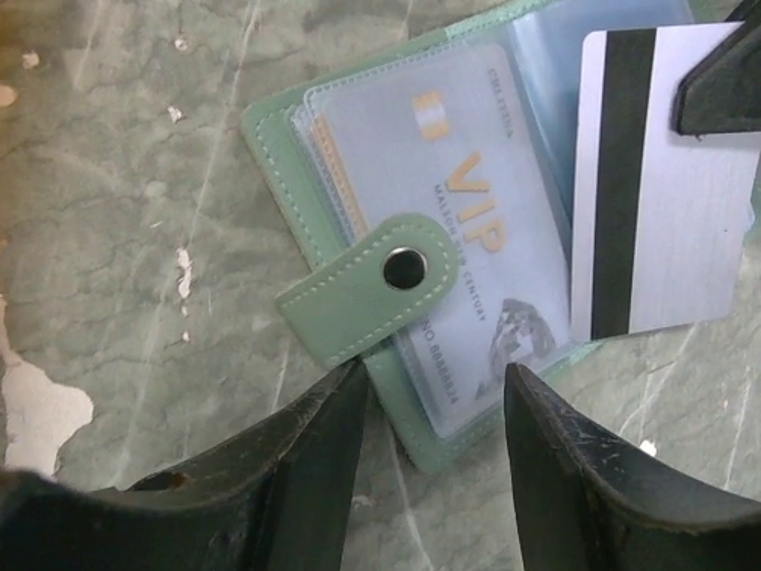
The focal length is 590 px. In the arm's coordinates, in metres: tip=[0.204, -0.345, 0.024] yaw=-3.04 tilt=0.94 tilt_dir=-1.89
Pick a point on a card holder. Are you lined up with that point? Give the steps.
Card holder: at (303, 132)
Spot straight below the gripper: (426, 376)
Offset right in the picture ≈ -0.032 m
Offset up in the picture ≈ 0.062 m
Picture right, in the arm's axes = (cos(yaw), sin(yaw)) = (cos(-3.04), sin(-3.04)) = (-0.995, -0.101)
Picture up, in the arm's axes = (-sin(yaw), cos(yaw)) = (0.101, -0.995)
Move = offset right × picture right + offset up × picture up = -0.032 × (-0.995, -0.101) + 0.062 × (0.101, -0.995) = (0.038, -0.058) m
New position = tip + move = (0.204, -0.345) + (0.038, -0.058) = (0.242, -0.403) m
Length of the move = √(0.038² + (-0.058)²) = 0.069 m
Lined up (within 0.02 m)? 0.069 ≥ 0.02, so no
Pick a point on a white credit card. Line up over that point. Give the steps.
White credit card: at (661, 197)
Spot straight below the gripper: (426, 376)
Offset right in the picture ≈ 0.060 m
Offset up in the picture ≈ 0.049 m
Picture right, in the arm's axes = (cos(yaw), sin(yaw)) = (cos(-3.04), sin(-3.04)) = (-0.995, -0.101)
Picture up, in the arm's axes = (-sin(yaw), cos(yaw)) = (0.101, -0.995)
Move = offset right × picture right + offset up × picture up = 0.060 × (-0.995, -0.101) + 0.049 × (0.101, -0.995) = (-0.055, -0.055) m
New position = tip + move = (0.204, -0.345) + (-0.055, -0.055) = (0.149, -0.400) m
Length of the move = √((-0.055)² + (-0.055)²) = 0.078 m
Lined up already (within 0.02 m)? 0.078 ≥ 0.02, so no
